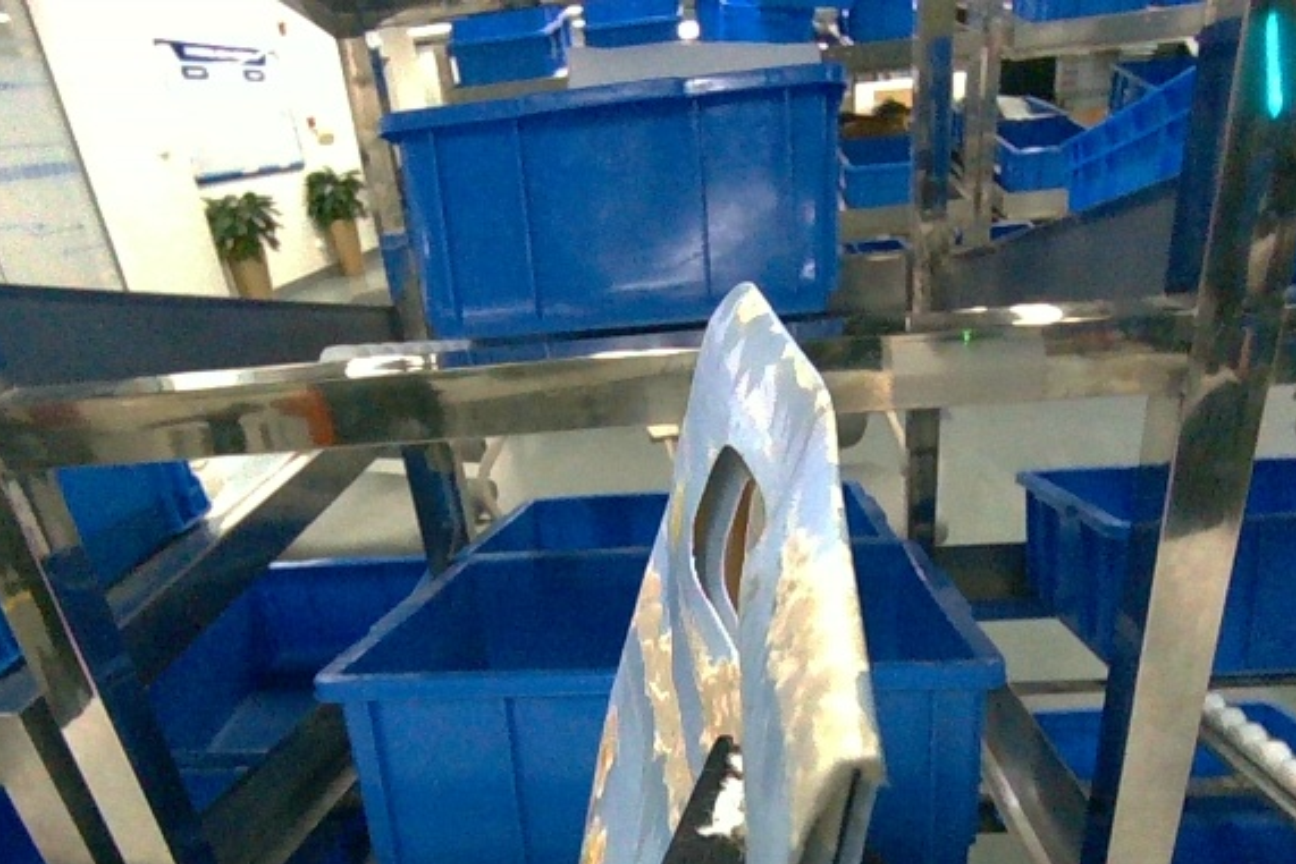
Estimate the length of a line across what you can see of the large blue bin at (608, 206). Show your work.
True span ≈ 32.4 cm
Endpoints: (408, 224), (836, 186)
Span in the image = √((836 − 408)² + (224 − 186)²) = 430 px
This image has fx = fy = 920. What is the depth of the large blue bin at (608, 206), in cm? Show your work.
Distance = focal length × true span / span in the image = 920 × 32.4 / 430 = 69.3 cm
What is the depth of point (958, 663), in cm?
57.7
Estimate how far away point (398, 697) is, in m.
0.629
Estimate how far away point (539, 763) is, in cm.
63.2
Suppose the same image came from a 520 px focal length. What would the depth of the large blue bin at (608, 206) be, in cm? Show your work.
Distance = focal length × true span / span in the image = 520 × 32.4 / 430 = 39.2 cm
